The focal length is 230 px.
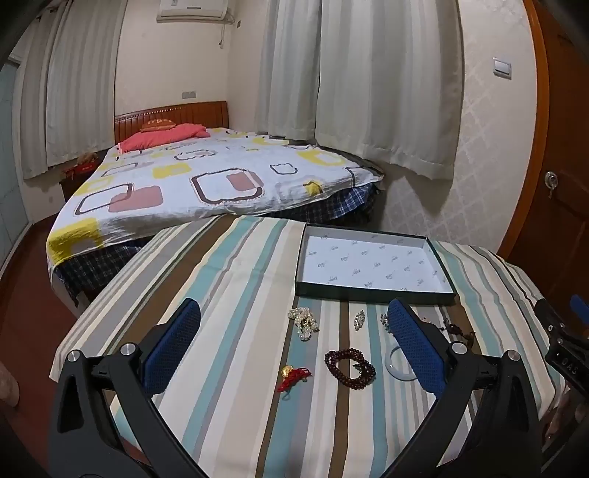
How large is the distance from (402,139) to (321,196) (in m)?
0.507

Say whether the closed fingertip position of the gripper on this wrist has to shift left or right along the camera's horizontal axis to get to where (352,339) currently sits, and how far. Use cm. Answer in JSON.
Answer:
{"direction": "right", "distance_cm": 9.3}

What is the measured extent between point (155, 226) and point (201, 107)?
230.3 centimetres

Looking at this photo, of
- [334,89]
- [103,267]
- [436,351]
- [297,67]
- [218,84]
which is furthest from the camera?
[218,84]

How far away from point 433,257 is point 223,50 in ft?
9.942

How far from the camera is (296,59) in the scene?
1.164m

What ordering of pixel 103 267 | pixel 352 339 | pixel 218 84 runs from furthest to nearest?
pixel 218 84, pixel 103 267, pixel 352 339

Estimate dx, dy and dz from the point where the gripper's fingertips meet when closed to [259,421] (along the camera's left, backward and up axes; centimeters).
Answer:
(4.2, -7.4, -18.9)

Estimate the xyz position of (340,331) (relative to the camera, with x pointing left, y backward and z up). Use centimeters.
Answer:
(-7.5, -33.6, -15.2)

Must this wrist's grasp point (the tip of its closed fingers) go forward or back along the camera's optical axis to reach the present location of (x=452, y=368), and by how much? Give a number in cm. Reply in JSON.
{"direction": "back", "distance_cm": 7.4}

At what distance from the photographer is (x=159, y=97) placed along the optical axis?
6.091ft

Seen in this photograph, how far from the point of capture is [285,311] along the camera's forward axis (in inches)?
14.53

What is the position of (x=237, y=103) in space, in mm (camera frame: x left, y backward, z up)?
(654, -2243, 1545)

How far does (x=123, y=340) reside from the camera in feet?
0.871

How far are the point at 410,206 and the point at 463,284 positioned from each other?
71.5cm

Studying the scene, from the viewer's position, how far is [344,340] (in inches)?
12.64

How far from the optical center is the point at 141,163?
3.503 ft

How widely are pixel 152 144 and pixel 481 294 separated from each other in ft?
7.655

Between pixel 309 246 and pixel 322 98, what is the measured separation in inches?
42.51

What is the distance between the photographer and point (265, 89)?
5.043 ft

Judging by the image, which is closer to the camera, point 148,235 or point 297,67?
point 148,235

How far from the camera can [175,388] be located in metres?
0.222

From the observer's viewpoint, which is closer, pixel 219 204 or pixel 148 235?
pixel 148 235

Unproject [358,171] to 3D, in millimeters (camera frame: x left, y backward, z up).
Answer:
(-317, -1058, 323)

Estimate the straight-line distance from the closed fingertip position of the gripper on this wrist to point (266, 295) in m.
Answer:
0.279

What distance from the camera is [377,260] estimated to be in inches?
19.79

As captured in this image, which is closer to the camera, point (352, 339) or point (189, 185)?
point (352, 339)
